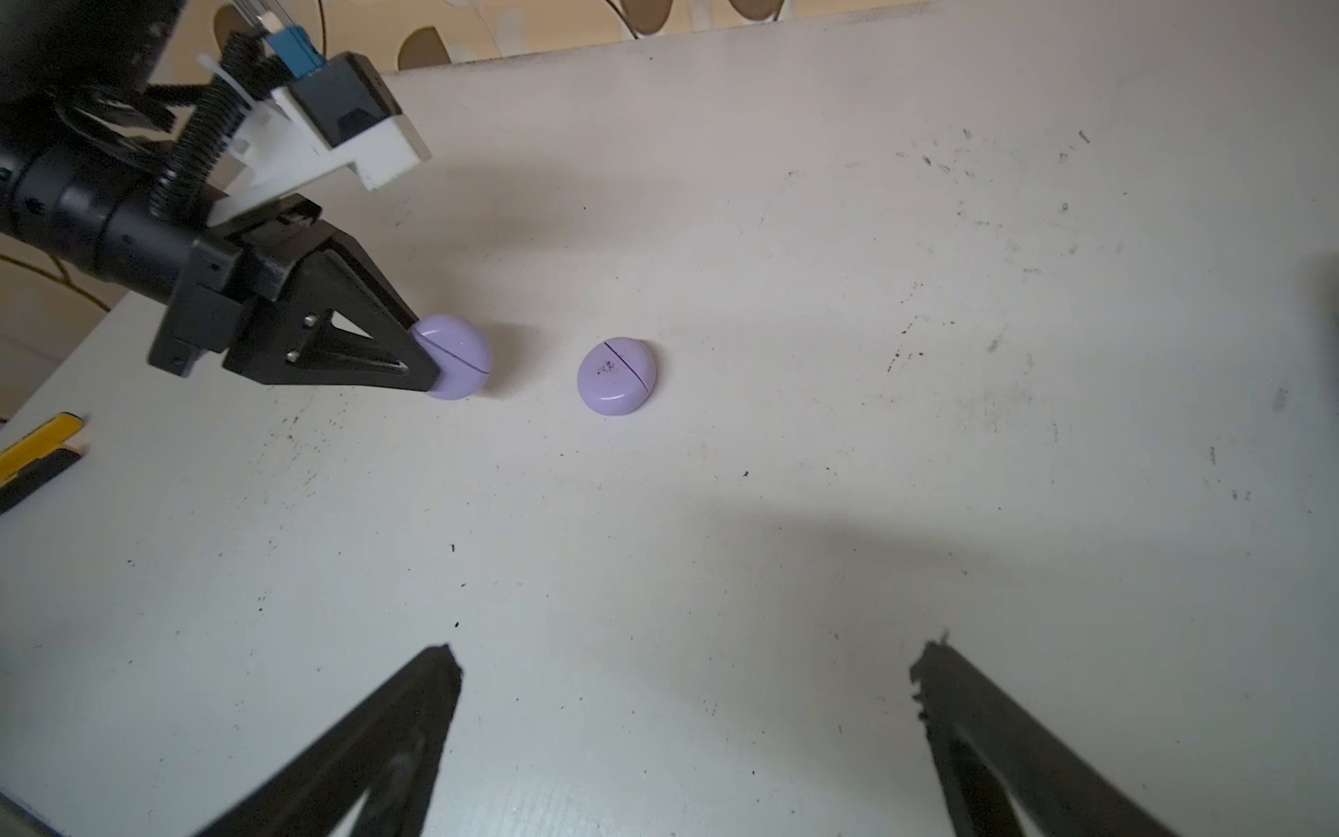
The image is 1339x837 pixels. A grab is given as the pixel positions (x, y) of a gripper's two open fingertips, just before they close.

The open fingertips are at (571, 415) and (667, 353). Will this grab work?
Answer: Yes

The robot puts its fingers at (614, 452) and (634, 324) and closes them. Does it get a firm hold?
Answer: Yes

